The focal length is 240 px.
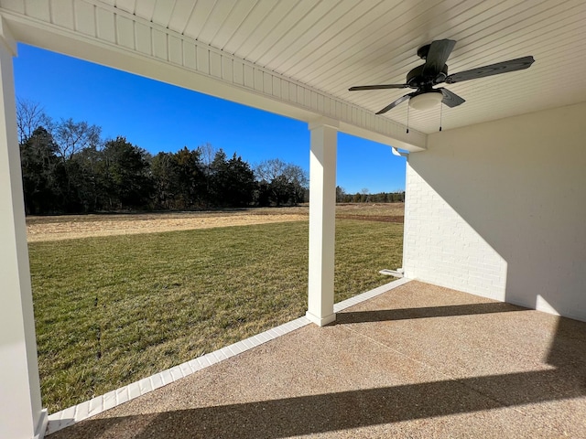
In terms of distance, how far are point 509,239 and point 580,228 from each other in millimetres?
644

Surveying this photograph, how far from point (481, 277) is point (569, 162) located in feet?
5.69

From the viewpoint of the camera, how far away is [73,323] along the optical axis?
112 inches

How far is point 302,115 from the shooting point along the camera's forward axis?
2.48m

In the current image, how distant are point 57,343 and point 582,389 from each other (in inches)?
179

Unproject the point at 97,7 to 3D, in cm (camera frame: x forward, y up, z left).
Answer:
(134, 118, 109)

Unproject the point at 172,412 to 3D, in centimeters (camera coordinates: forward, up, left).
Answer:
(155, -125, 78)

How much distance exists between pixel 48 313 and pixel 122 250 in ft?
13.4

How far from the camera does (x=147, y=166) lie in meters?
13.9

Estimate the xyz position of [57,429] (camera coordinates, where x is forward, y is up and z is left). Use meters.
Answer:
(1.41, -1.23, 1.38)

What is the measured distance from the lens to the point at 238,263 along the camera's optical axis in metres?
5.56

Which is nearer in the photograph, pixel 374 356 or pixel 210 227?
pixel 374 356

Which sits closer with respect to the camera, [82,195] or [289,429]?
[289,429]

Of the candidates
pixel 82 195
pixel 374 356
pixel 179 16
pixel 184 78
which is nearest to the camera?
pixel 179 16

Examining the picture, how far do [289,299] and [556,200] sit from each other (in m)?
3.57

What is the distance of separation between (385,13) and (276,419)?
253cm

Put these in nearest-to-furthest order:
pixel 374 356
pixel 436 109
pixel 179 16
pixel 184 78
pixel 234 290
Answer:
pixel 179 16
pixel 184 78
pixel 374 356
pixel 436 109
pixel 234 290

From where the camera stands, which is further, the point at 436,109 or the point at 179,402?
the point at 436,109

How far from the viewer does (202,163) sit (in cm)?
1612

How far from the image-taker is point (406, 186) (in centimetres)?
431

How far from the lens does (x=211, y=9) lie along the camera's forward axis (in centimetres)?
139

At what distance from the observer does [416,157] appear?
4102mm

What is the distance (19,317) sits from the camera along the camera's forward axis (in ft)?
3.91
